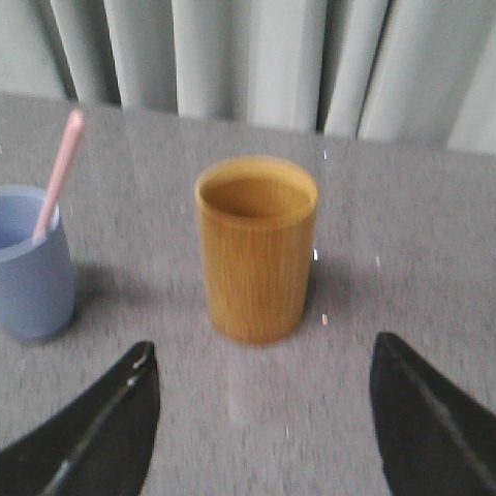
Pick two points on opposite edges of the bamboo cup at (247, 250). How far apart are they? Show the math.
True size: about 7.4 cm
Endpoints: (202, 250), (310, 250)
Apparent size = 310 - 202 = 108 px
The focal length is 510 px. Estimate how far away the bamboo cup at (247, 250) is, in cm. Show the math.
Distance from the camera = focal length * true size / apparent size = 510 * 7.4 / 108 = 34.9 cm
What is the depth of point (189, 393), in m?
0.362
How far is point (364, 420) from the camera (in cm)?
35.1
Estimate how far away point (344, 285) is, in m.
0.447
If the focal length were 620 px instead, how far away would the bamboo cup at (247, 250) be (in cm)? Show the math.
Distance from the camera = focal length * true size / apparent size = 620 * 7.4 / 108 = 42.5 cm
